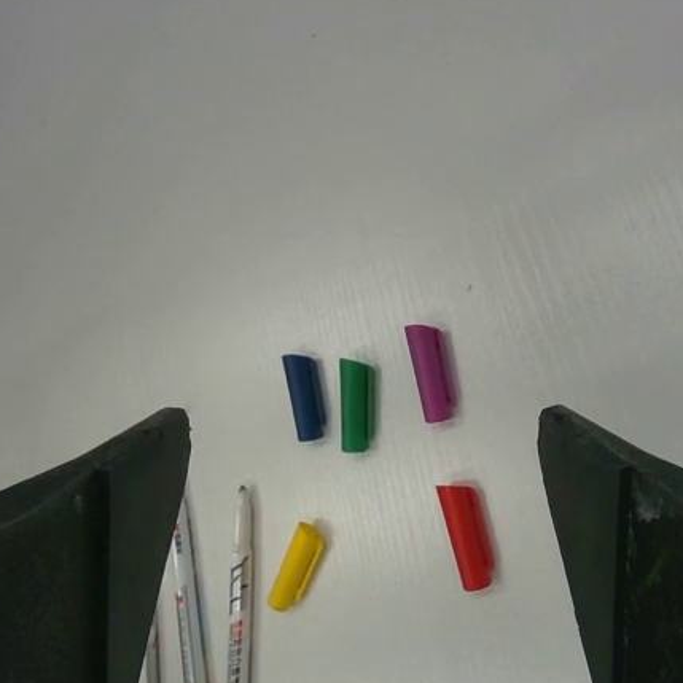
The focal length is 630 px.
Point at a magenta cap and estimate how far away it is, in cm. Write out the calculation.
Pixel: (425, 341)
Edges: (423, 325), (442, 421)
Size in pixels = sqrt((442 - 423)**2 + (421 - 325)**2) = 98 px
Real size ~ 4.0 cm
Distance from the camera = focal length * real size / size in pixels = 630 * 4.0 / 98 = 25.7 cm
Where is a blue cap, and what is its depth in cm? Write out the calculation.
Pixel: (301, 368)
Edges: (298, 356), (315, 438)
Size in pixels = sqrt((315 - 298)**2 + (438 - 356)**2) = 84 px
Real size ~ 3.9 cm
Distance from the camera = focal length * real size / size in pixels = 630 * 3.9 / 84 = 29.2 cm
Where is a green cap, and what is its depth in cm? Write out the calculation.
Pixel: (354, 373)
Edges: (356, 362), (356, 451)
Size in pixels = 451 - 362 = 89 px
Real size ~ 3.9 cm
Distance from the camera = focal length * real size / size in pixels = 630 * 3.9 / 89 = 27.6 cm
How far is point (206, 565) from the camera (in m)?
0.319
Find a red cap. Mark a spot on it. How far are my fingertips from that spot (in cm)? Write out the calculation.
Where the fingertips would meet: at (362, 420), depth ~ 15.0 cm
Red cap: at (460, 500), depth ~ 24.7 cm
Ahead = object depth - fingertip depth = 24.7 - 15.0 = 9.7 cm
Right of the fingertips ~ 3.8 cm
Down from the fingertips ~ 4.2 cm
Total distance = sqrt(ahead**2 + right**2 + down**2) = sqrt(9.7**2 + 3.8**2 + 4.2**2) = 11.2 cm
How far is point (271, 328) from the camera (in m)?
0.313
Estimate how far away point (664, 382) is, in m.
0.220
